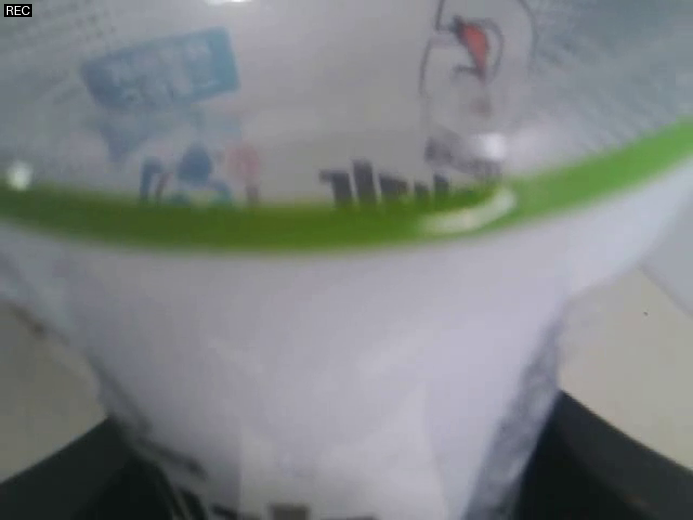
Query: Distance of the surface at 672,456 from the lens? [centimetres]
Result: 22.3 centimetres
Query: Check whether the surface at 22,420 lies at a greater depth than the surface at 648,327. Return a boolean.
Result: false
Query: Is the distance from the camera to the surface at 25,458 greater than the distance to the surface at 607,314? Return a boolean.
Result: false
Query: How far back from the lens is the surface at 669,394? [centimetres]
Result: 24.6 centimetres
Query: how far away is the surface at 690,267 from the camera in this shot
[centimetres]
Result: 29.5 centimetres
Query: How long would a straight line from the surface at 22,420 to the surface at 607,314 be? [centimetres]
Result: 25.4 centimetres
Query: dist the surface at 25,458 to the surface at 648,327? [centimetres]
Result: 27.2 centimetres
